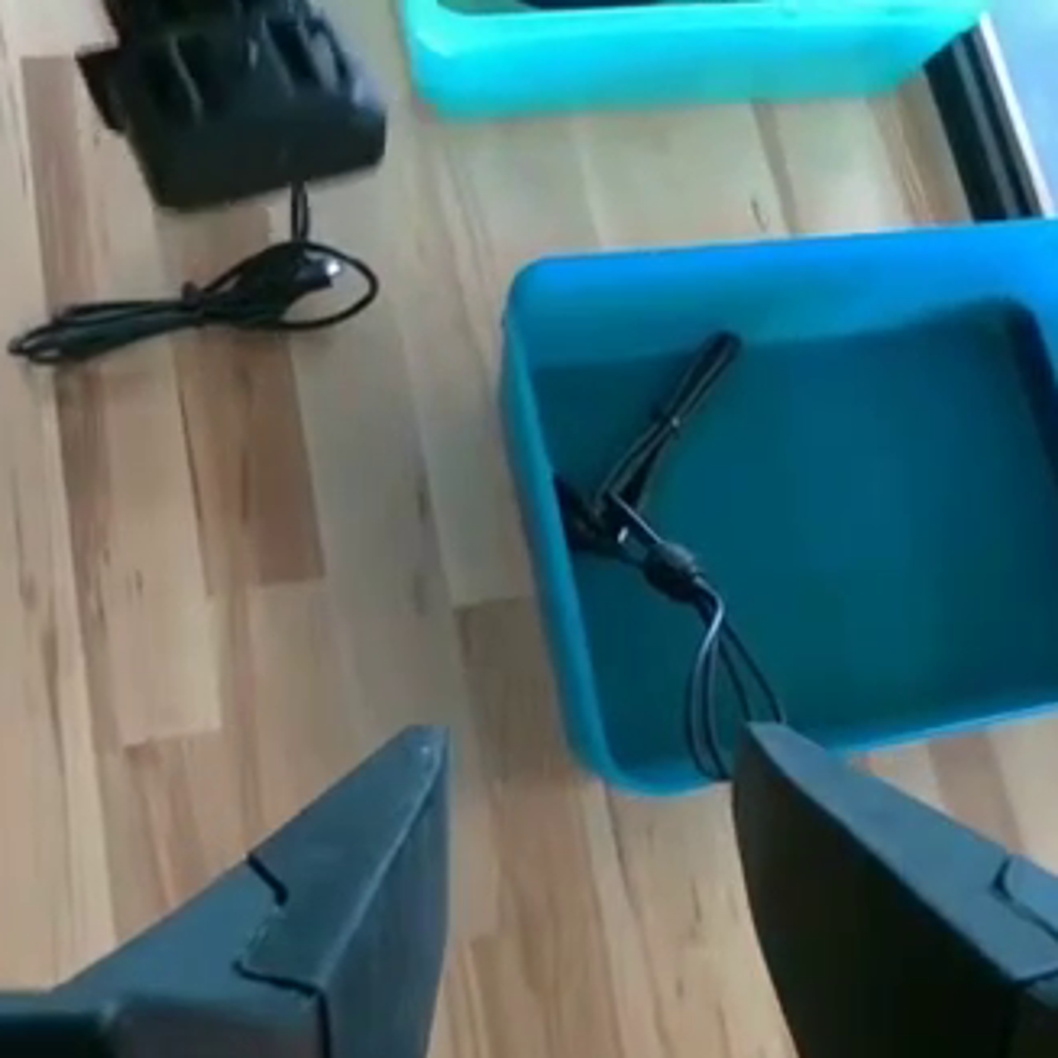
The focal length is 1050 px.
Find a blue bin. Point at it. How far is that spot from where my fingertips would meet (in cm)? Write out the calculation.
Where the fingertips would meet: pixel (610, 762), depth ≈ 10.9 cm
Blue bin: pixel (930, 496), depth ≈ 44.8 cm
Forward = object depth - fingertip depth = 44.8 - 10.9 = 33.9 cm
Right of the fingertips ≈ 17.0 cm
Down from the fingertips ≈ -5.6 cm
Straight-line distance = sqrt(forward^2 + right^2 + down^2) = sqrt(33.9^2 + 17.0^2 + (-5.6)^2) = 38.3 cm
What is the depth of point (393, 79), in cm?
44.8
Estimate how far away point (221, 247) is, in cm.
41.5
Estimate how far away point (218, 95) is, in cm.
22.9
